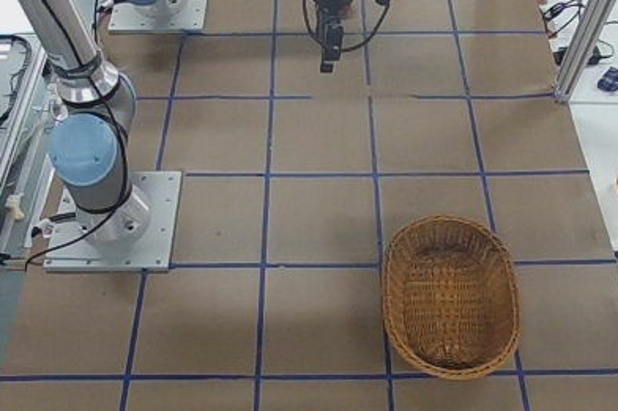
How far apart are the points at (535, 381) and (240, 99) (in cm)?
93.8
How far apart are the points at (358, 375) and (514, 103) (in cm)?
80.9
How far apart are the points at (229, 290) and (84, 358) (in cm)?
29.9
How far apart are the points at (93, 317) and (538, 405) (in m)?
0.850
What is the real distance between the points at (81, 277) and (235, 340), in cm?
35.1
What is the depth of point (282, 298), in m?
1.146
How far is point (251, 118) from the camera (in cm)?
138.7
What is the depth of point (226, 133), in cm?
136.3
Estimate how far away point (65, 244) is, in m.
1.183
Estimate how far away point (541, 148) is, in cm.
133.7
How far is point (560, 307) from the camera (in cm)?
112.7
